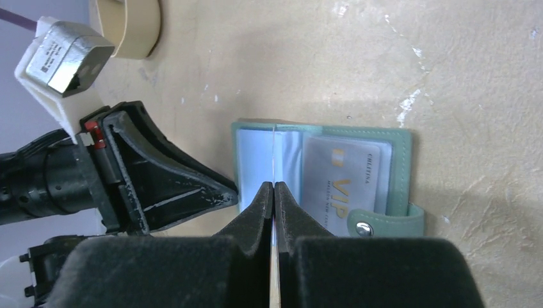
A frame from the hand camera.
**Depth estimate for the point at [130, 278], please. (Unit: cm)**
The depth of the point at [130, 278] is 3.1 centimeters.

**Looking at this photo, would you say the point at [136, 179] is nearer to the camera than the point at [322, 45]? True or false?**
false

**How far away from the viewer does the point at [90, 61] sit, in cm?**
From where the picture was taken, the point at [90, 61] is about 18.7 centimeters away.

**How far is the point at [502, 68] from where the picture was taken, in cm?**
The point at [502, 68] appears at a camera distance of 12.3 centimeters.

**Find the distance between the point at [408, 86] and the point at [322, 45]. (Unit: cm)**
The actual distance between the point at [408, 86] and the point at [322, 45] is close to 6.6 centimeters.

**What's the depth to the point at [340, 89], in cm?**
The point at [340, 89] appears at a camera distance of 18.1 centimeters.

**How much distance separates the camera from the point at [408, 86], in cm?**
The point at [408, 86] lies at roughly 15.1 centimeters from the camera.

